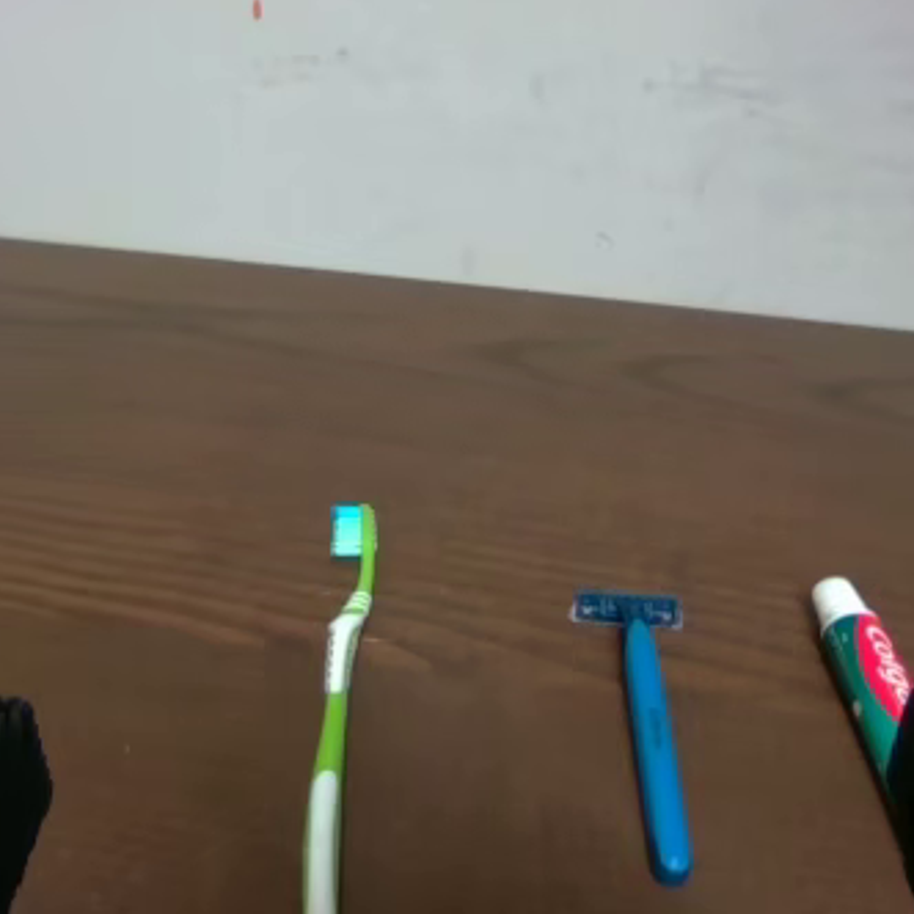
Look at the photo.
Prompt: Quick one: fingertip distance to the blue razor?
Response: About 26.3 cm straight-line.

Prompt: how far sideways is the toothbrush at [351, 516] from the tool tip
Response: Around 4.1 cm to the left.

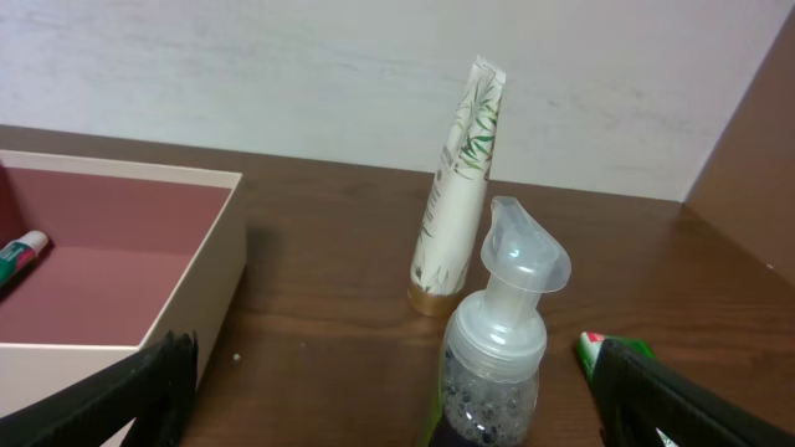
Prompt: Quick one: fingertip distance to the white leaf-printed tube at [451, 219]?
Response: About 21.6 cm straight-line.

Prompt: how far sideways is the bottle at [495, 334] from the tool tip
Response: Around 4.1 cm to the right.

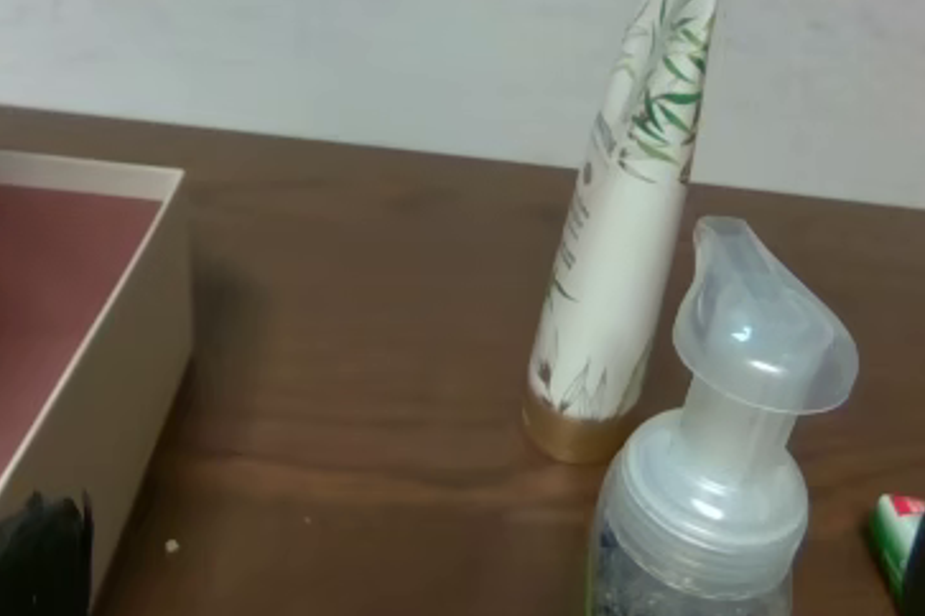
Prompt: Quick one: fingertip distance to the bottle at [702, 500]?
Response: About 8.4 cm straight-line.

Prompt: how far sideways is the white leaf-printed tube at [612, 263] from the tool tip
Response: Around 4.2 cm to the right.

